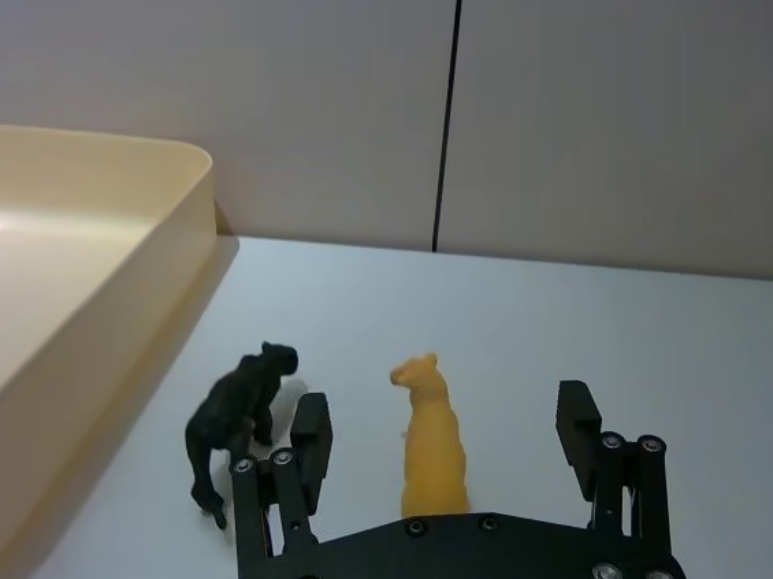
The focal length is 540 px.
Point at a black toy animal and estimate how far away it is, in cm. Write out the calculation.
Location: (233, 415)
Edge pixels: (193, 499), (279, 345)
Apparent span = √((279 − 193)² + (499 − 345)²) = 176 px
True span ≈ 9.0 cm
Depth = focal length × true span / apparent span = 540 × 9.0 / 176 = 27.6 cm
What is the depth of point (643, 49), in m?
0.42
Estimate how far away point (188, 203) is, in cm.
37.2
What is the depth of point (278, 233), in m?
0.50
